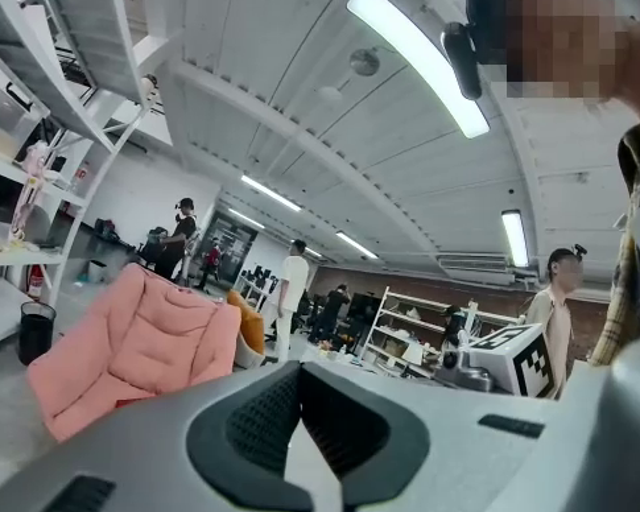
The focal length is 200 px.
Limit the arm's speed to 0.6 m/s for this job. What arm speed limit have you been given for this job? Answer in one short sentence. The arm speed limit is 0.6 m/s.
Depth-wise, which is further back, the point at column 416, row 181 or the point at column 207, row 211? The point at column 207, row 211.
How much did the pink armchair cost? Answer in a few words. Can't tell from the photo.
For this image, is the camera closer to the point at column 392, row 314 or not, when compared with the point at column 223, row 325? No.
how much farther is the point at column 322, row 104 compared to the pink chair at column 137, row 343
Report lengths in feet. About 3.9 ft.
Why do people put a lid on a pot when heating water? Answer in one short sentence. A lid keeps the heat in, so the water boils sooner.
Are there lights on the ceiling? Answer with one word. Yes
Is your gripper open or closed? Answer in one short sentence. My gripper looks closed, with its dark jaws meeting at the far end.
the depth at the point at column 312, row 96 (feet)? About 5.8 ft.
